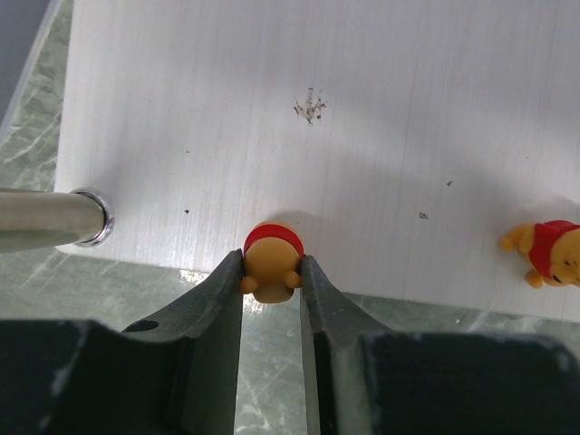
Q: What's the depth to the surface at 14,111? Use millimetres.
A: That's 257 millimetres.
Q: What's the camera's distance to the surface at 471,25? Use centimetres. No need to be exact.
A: Depth: 17 centimetres.
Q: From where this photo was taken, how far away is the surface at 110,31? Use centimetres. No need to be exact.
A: The camera is 18 centimetres from the surface at 110,31.
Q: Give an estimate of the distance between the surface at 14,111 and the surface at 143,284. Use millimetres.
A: Looks like 159 millimetres.
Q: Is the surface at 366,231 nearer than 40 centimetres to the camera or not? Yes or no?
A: yes
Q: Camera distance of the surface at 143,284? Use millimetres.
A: I'd estimate 253 millimetres.
